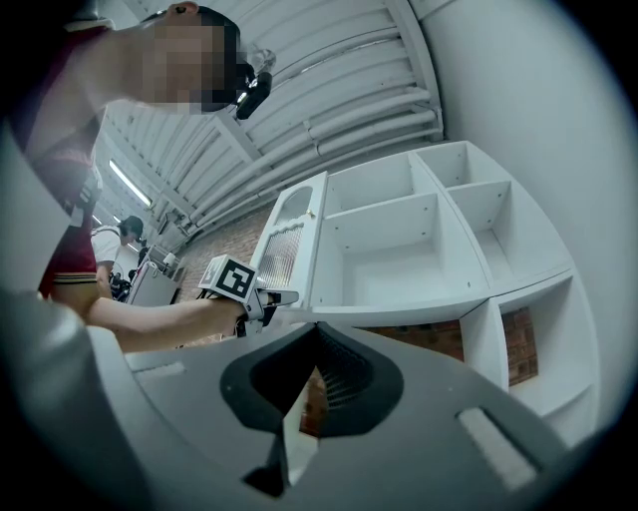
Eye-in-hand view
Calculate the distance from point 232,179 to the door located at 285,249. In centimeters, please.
144.9 centimeters
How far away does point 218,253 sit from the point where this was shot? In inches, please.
63.2 inches
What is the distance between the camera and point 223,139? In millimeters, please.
1367 millimeters
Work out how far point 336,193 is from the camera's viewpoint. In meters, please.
0.767 meters
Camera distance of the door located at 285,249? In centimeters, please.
53.3 centimeters
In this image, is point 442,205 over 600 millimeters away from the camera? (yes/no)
no
